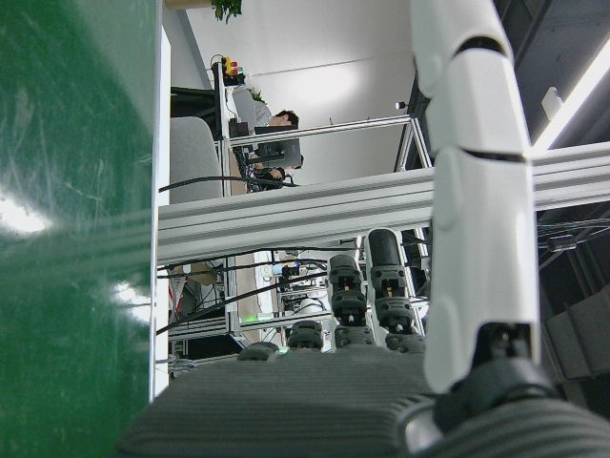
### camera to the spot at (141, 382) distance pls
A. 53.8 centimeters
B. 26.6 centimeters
B

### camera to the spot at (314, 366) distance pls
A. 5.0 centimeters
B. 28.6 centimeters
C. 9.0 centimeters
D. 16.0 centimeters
C

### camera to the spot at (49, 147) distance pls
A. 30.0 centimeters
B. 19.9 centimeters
B

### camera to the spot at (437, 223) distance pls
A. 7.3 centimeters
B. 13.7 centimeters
A

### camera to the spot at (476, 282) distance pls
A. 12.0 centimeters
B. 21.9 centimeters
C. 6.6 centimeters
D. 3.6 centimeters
C

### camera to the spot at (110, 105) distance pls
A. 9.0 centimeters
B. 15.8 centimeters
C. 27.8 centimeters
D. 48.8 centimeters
C

